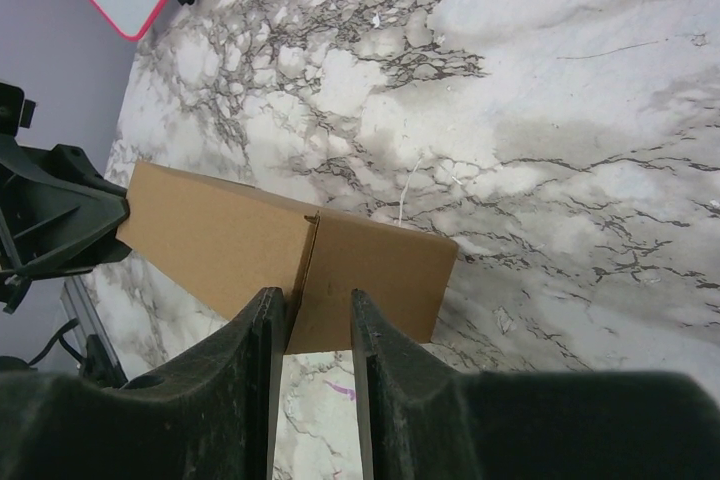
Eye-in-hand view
How far do I shift left or right to line up with the box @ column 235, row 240, in millimeters? Number only. Count left as positive. 35
Along the approach vector, what's the offset from the TCP to the box, in millimeters? Number only. 33
